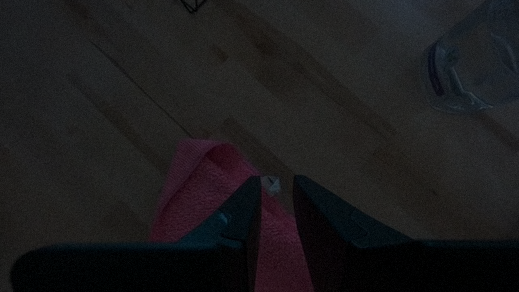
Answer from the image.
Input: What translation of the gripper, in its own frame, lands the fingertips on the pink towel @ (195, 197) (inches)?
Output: Left: 2.5 inches, down: 2.6 inches and forward: 3.9 inches.
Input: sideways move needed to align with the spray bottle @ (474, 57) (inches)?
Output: Right: 6.3 inches.
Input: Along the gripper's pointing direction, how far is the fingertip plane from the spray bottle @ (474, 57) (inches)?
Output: 4.8 inches.
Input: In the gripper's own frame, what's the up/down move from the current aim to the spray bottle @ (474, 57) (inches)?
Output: Up: 1.9 inches.
